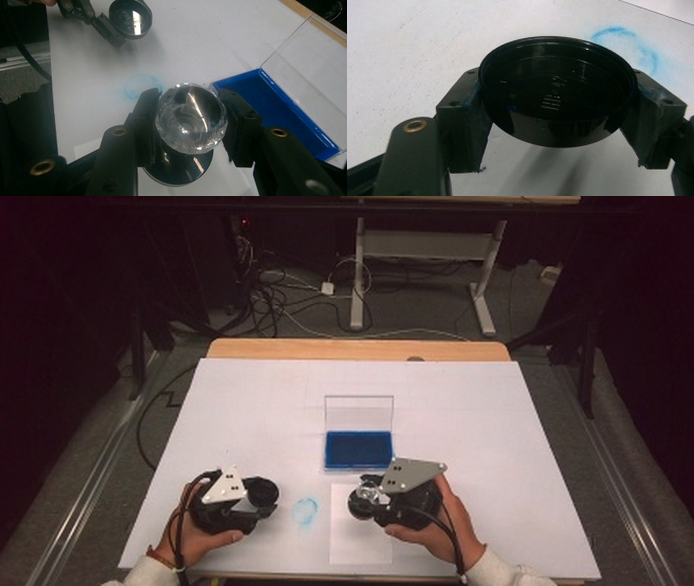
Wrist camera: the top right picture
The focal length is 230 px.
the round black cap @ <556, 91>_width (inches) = 2.3
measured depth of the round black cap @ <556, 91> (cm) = 9.9
